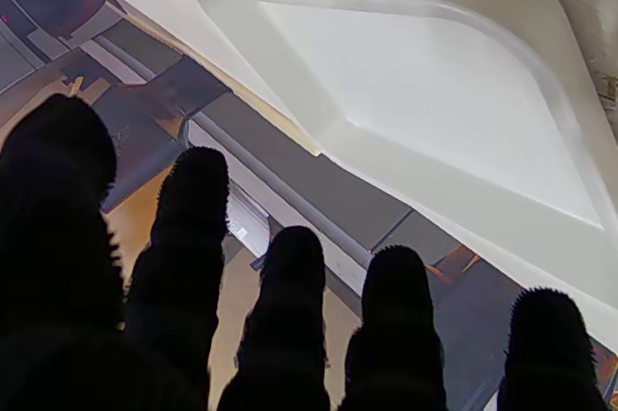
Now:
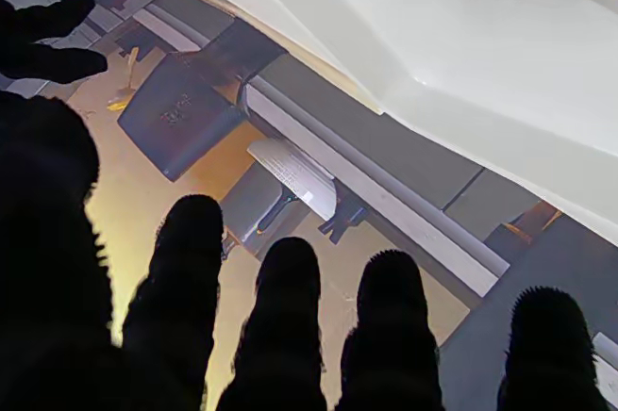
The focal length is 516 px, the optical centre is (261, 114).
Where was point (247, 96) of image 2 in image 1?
[189, 131]
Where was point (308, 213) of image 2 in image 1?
[240, 249]
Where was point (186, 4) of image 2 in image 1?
[135, 38]
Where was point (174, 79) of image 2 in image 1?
[116, 110]
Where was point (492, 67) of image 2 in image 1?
[414, 107]
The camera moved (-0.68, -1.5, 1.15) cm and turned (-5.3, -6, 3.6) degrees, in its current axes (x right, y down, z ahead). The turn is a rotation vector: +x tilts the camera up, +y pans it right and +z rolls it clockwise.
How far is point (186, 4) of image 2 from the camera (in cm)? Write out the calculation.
In image 1: (135, 38)
Lens distortion: small
Corrected for the turn = (135, 38) rotated by (5.3, 6, -3.6) degrees = (183, -3)
Parallax in y = -3 - 4 = -7 px, too small to triangulate
Depth by eye ~ 85.9 cm
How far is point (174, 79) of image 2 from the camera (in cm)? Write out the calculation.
In image 1: (116, 110)
Lens distortion: small
Corrected for the turn = (116, 110) rotated by (5.3, 6, -3.6) degrees = (171, 70)
Parallax in y = 70 - 79 = -9 px, too small to triangulate
Depth by eye ~ 78.8 cm
